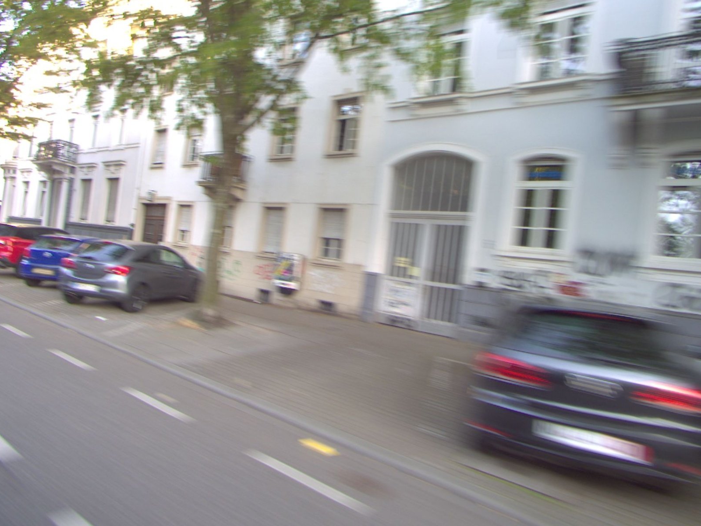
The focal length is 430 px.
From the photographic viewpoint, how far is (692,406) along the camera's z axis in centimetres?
321

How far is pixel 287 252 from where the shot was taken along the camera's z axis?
1340 cm

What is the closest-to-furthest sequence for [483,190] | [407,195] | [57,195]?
[483,190], [407,195], [57,195]

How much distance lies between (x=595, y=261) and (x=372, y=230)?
537 centimetres

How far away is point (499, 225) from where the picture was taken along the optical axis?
9.92 metres

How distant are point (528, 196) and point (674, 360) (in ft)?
35.3

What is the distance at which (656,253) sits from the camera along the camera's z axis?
831cm

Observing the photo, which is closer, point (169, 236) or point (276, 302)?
point (276, 302)

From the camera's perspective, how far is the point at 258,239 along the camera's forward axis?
568 inches

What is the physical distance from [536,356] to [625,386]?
0.62 m

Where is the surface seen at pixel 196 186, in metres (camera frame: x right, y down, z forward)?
(-5.98, -2.83, 16.75)

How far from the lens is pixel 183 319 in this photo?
8.70 metres

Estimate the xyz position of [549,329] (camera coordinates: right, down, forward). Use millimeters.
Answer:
(1641, 530, 3584)

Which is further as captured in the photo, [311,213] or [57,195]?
[57,195]

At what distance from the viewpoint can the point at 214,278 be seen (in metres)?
8.40

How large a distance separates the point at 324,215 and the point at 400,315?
381 centimetres

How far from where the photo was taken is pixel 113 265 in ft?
29.1

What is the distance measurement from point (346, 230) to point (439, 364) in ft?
18.8

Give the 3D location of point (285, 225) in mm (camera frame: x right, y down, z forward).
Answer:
(-2086, -1131, 13733)

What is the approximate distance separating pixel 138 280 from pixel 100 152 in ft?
52.6

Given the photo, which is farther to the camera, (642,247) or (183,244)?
(183,244)

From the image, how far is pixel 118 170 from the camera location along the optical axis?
20.4 metres

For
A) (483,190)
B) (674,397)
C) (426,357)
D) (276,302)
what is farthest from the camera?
(276,302)
